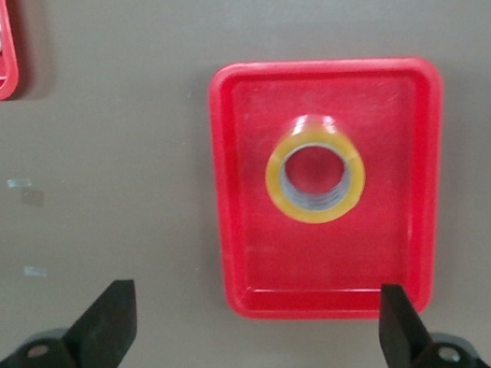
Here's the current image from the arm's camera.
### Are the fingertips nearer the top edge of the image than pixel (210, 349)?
yes

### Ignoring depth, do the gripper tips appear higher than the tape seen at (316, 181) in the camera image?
no

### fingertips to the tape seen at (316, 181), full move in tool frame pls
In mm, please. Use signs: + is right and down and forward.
[48, 33, 363]

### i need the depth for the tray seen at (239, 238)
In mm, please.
543

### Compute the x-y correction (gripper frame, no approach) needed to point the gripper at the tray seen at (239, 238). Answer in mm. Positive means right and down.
[-50, 110]

